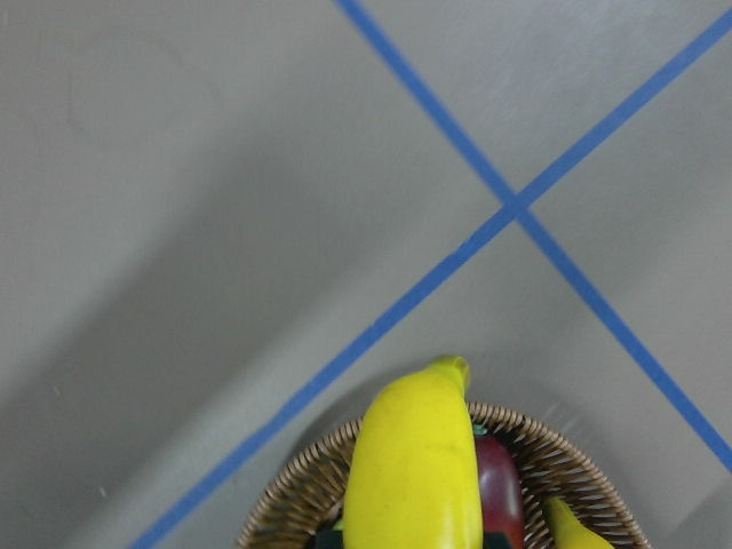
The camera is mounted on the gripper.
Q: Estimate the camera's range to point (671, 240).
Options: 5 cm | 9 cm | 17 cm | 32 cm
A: 32 cm
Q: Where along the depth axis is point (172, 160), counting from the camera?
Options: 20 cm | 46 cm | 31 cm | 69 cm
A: 31 cm
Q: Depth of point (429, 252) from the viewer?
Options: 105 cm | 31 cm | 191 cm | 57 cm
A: 31 cm
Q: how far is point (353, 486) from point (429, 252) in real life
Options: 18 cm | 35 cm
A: 18 cm
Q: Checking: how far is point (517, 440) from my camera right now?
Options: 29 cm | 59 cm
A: 29 cm
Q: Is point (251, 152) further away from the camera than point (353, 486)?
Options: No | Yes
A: Yes
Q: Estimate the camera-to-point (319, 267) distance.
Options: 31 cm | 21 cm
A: 31 cm
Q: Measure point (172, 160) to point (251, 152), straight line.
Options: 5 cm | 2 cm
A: 5 cm
